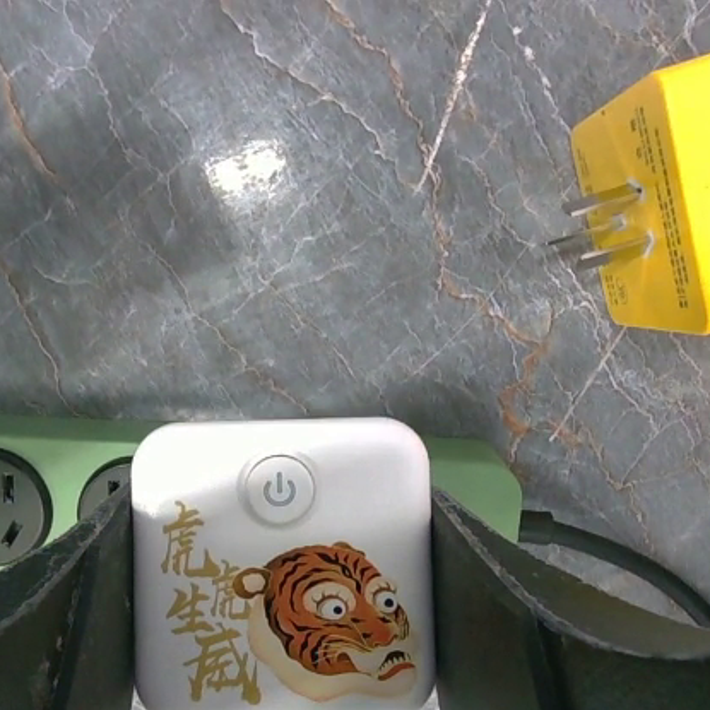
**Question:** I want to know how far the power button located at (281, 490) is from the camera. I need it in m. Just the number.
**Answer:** 0.125

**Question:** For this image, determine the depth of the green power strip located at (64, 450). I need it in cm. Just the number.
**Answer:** 19.6

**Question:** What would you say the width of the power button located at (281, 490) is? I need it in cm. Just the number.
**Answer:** 1.3

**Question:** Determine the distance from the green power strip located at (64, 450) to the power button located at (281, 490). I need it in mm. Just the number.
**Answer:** 96

